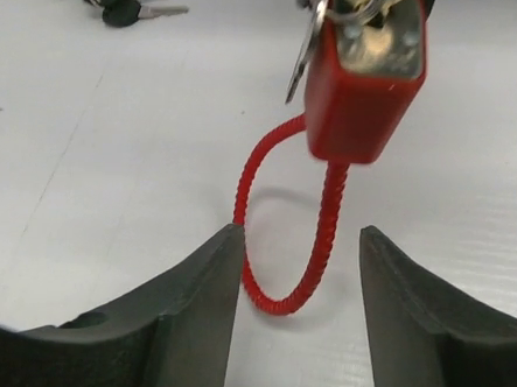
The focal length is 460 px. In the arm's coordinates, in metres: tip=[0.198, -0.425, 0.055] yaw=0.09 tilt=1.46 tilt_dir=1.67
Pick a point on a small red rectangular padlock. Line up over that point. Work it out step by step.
Small red rectangular padlock: at (369, 69)
Spot straight below the gripper: (314, 278)
Gap right in the picture ~ 0.024 m
Gap up in the picture ~ -0.009 m (measured parallel to the ground, though from here the point appears above the landing spot)
Picture right, in the arm's axes = (cos(yaw), sin(yaw)) = (cos(0.09), sin(0.09)) = (0.996, 0.090)
Picture up, in the arm's axes = (-sin(yaw), cos(yaw)) = (-0.090, 0.996)
Move = gap right * picture right + gap up * picture up = 0.024 * (0.996, 0.090) + (-0.009) * (-0.090, 0.996) = (0.025, -0.007) m
New position = tip + move = (0.198, -0.425) + (0.025, -0.007) = (0.223, -0.432) m
Length of the move = sqrt(0.025**2 + (-0.007)**2) = 0.026 m
Lined up before moving (within 0.02 m)? 0.026 >= 0.02, so no
